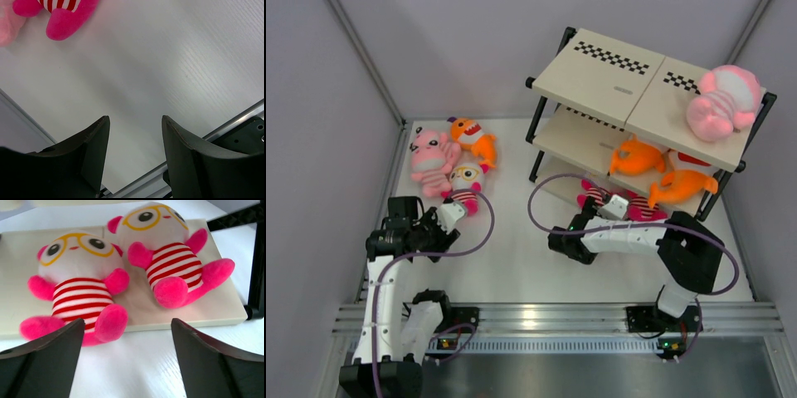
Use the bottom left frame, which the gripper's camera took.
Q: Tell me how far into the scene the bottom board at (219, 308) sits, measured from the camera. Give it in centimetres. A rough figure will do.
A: 25 cm
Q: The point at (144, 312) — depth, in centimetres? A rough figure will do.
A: 25 cm
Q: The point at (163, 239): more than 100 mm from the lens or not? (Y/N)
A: Y
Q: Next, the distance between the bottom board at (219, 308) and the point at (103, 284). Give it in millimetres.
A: 182 mm
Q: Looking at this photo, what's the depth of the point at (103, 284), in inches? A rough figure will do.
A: 9 in
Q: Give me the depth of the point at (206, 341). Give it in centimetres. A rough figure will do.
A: 9 cm
